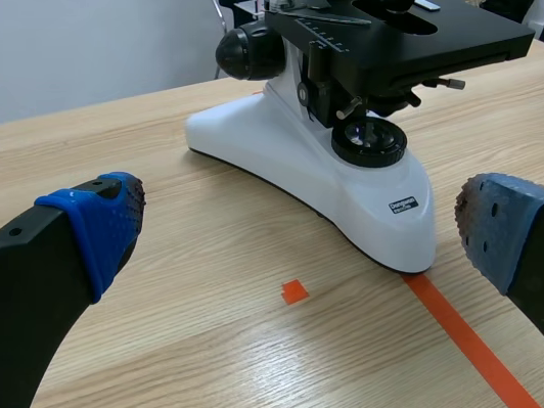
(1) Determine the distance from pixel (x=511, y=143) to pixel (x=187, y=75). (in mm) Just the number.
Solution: 1338
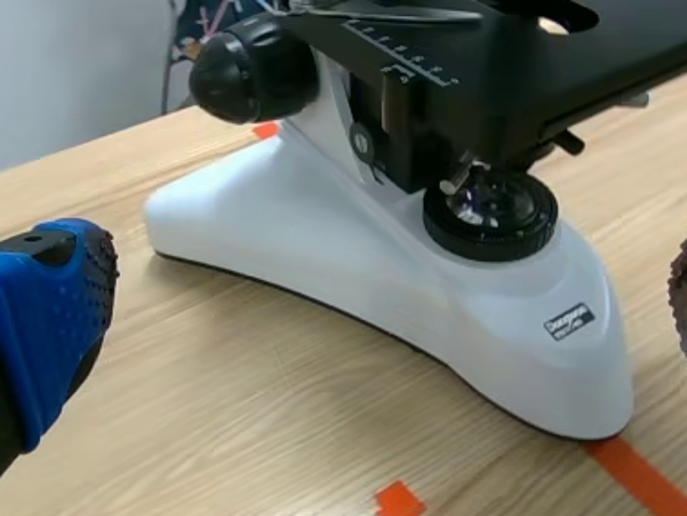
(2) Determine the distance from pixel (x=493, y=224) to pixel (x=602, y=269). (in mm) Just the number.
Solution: 63
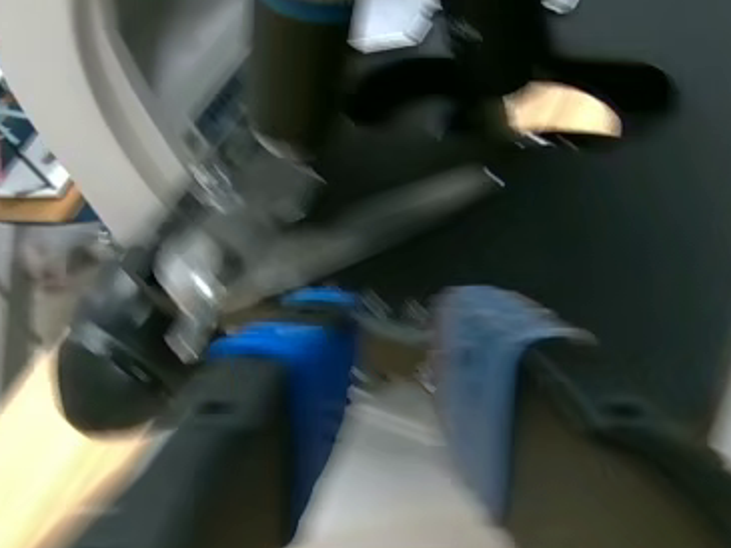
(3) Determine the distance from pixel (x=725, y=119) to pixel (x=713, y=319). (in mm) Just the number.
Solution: 48
